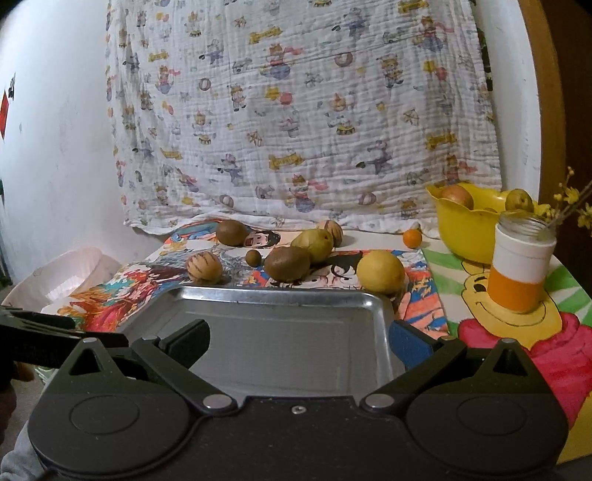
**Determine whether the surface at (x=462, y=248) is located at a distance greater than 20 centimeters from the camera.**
Yes

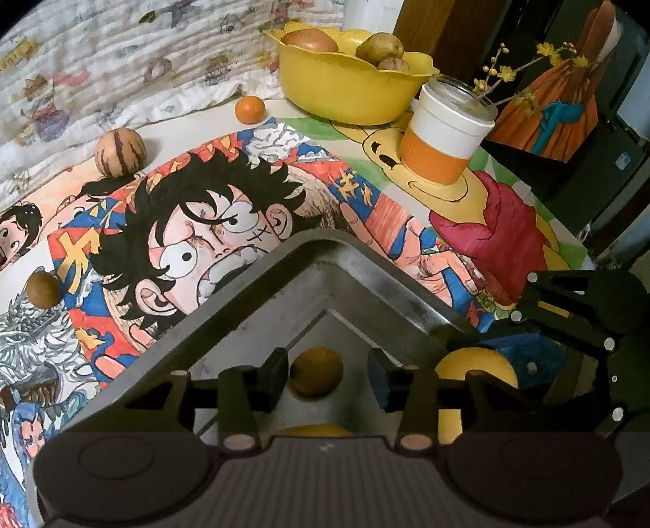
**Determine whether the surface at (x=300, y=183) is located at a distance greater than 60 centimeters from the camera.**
No

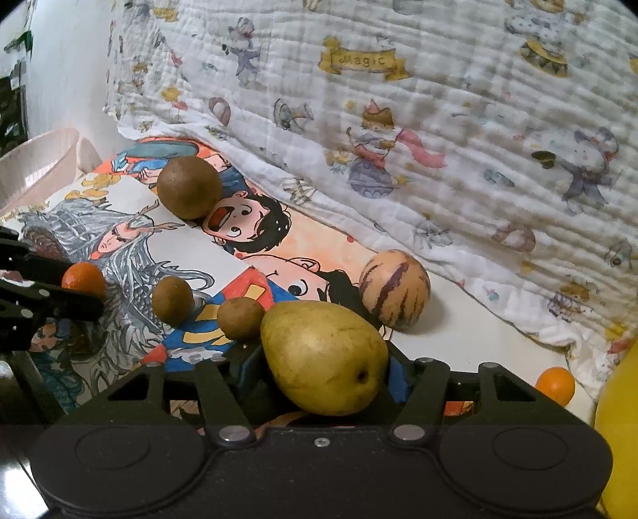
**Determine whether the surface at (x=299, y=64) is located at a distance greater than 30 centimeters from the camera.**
No

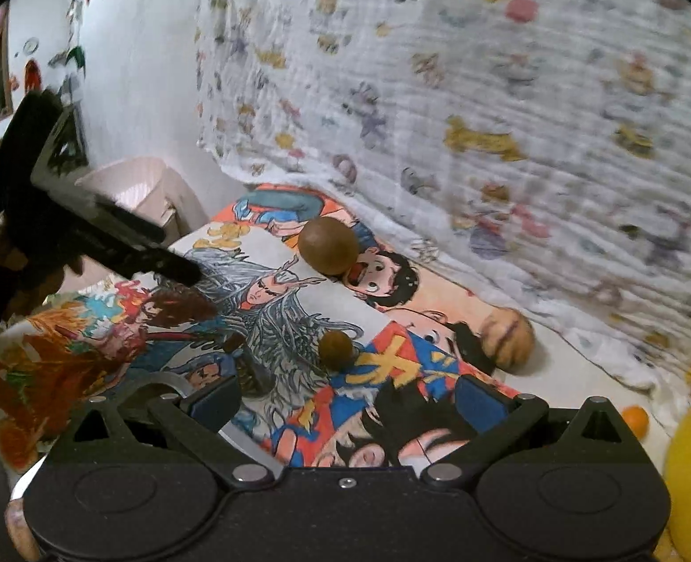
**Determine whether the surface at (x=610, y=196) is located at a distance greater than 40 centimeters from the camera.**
No

